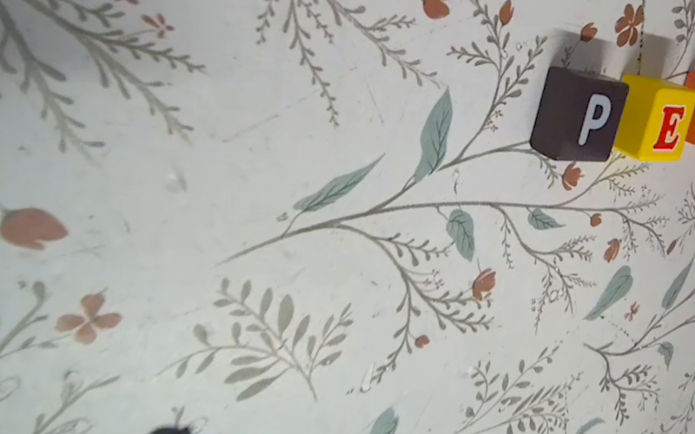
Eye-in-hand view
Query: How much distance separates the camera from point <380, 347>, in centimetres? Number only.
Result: 21.0
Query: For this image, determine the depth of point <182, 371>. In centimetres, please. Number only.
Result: 18.1
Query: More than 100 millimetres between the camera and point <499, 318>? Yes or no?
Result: Yes.
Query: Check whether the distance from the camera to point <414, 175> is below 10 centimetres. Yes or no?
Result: No.
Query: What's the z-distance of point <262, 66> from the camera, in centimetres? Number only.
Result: 15.2
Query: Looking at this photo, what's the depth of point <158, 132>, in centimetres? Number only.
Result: 14.9
